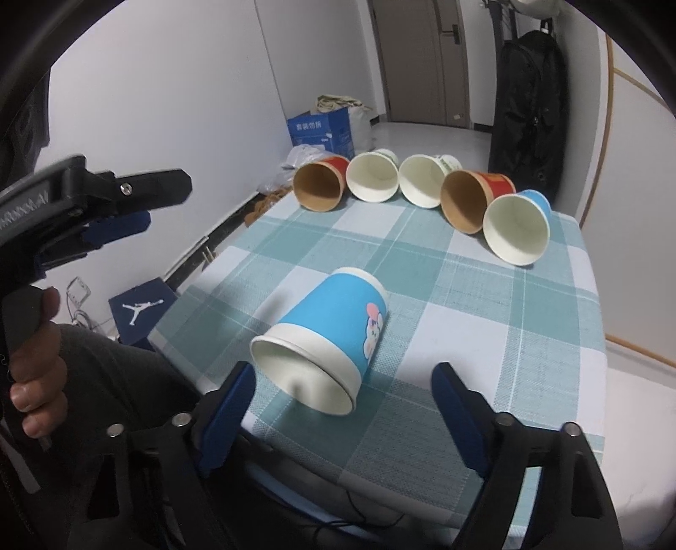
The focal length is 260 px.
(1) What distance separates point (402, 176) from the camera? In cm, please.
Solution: Point (402, 176) sits about 31.4 centimeters away.
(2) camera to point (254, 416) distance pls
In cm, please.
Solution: Looks like 16.8 centimeters.
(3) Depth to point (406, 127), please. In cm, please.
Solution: I'd estimate 207.9 centimeters.
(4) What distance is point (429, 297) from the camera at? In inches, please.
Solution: 8.6 inches from the camera.
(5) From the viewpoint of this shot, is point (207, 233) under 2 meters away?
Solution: yep
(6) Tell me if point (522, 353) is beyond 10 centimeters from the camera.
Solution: yep
